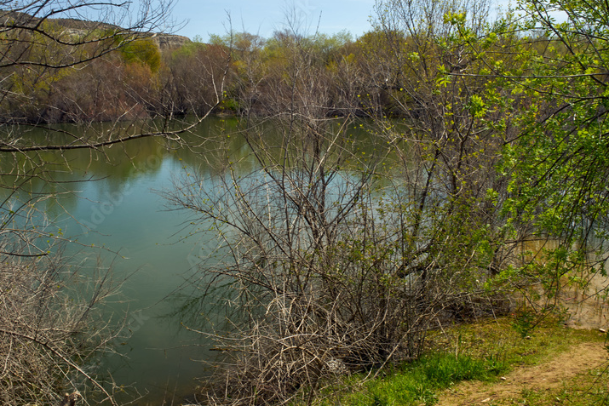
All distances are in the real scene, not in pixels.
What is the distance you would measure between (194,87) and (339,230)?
11.4ft

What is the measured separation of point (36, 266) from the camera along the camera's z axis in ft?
26.9

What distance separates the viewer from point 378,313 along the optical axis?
7.05 meters

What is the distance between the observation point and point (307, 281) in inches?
288

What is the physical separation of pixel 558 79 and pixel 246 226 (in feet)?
17.7

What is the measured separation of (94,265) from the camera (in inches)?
423

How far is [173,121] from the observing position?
6.10m

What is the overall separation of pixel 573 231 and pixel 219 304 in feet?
24.5

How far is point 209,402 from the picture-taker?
19.0 feet

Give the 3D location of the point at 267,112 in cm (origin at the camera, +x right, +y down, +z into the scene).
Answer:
(-60, -149, 867)

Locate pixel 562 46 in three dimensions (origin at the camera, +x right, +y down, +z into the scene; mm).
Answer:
(3153, -1910, 6327)

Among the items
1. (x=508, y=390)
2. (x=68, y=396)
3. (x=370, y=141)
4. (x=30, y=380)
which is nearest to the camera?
(x=68, y=396)

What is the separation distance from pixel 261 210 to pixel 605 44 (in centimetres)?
569

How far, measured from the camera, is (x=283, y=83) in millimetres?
8768

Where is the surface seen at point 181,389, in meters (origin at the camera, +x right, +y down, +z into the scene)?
(-1.85, 2.82, 7.77)

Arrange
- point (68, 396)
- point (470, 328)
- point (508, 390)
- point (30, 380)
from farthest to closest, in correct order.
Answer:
point (470, 328) > point (30, 380) > point (508, 390) > point (68, 396)

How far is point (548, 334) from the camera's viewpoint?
7.84 m

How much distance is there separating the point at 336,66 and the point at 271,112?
3.09m

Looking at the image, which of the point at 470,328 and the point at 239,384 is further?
the point at 470,328

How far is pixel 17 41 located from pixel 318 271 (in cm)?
438

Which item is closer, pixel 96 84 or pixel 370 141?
pixel 96 84

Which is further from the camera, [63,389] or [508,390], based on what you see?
[63,389]

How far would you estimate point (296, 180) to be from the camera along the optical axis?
308 inches
